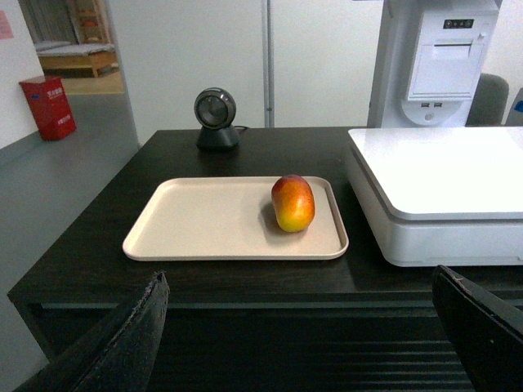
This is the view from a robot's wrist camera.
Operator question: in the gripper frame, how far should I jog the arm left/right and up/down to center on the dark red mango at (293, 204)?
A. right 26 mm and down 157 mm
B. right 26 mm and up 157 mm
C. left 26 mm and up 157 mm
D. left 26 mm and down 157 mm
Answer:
A
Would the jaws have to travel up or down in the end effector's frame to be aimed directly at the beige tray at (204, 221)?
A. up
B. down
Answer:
B
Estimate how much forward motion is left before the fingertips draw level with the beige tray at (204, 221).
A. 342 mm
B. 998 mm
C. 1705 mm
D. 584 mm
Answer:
A
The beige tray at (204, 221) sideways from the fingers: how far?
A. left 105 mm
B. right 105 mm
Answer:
A
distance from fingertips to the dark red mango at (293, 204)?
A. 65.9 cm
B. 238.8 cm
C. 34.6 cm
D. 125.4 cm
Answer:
C
